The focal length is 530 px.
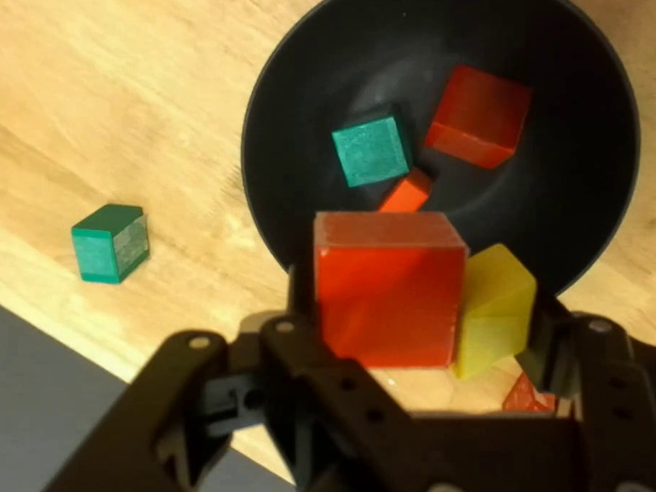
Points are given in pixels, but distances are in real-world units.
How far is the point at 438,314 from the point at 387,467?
58 mm

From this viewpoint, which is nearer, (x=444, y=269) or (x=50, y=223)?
(x=444, y=269)

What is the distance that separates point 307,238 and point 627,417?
21.3cm

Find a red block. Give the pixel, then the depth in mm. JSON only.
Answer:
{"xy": [481, 115], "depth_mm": 251}

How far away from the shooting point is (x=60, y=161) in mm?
346

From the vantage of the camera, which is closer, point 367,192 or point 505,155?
point 505,155

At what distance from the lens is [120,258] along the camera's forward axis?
1.072 ft

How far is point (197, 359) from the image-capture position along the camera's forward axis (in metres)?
0.107

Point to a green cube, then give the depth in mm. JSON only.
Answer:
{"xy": [371, 149], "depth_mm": 272}

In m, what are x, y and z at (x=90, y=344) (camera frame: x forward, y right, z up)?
(0.415, -0.188, -0.078)

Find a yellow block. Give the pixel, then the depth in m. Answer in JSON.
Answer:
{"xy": [494, 306], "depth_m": 0.131}

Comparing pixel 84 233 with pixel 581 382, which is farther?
pixel 84 233

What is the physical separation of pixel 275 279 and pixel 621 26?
238 millimetres

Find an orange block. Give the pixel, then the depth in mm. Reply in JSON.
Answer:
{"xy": [407, 191], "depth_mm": 274}

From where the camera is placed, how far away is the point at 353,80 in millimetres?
280

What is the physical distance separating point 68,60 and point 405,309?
0.937 feet

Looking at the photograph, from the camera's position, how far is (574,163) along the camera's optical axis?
0.840 feet

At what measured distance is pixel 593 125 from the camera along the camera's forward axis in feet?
0.774

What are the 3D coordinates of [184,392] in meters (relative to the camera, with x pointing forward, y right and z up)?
(0.098, -0.027, -0.027)

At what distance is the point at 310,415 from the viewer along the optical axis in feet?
0.314

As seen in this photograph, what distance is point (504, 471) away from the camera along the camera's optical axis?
0.083 metres

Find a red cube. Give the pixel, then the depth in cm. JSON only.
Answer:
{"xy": [390, 304], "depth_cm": 12.4}
